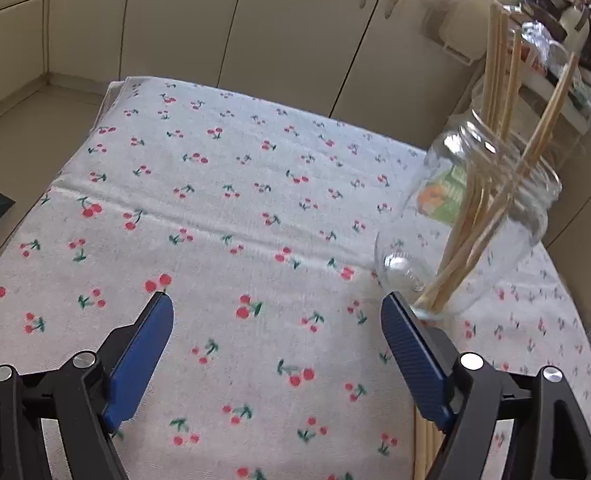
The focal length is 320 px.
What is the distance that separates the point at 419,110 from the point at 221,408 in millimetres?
981

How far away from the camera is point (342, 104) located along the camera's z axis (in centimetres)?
90.6

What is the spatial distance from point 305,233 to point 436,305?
0.100m

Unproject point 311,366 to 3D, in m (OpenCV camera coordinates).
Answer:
(0.009, 0.063, 0.150)

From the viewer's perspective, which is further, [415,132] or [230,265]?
[415,132]

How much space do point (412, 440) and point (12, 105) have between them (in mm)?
1352

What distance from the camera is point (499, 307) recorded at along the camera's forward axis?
22.5 cm

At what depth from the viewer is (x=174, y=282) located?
0.500 ft

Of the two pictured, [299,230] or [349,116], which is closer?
[299,230]

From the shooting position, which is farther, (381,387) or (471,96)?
(471,96)

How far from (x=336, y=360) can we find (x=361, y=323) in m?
0.030

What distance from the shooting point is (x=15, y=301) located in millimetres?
106

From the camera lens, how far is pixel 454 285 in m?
0.174

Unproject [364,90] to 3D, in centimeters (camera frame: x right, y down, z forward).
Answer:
(21.4, -44.3, 85.9)

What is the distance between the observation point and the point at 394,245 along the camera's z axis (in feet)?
0.619

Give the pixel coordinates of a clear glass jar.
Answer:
(478, 218)

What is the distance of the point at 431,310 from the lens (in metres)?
0.189

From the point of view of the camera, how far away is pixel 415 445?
0.132 m
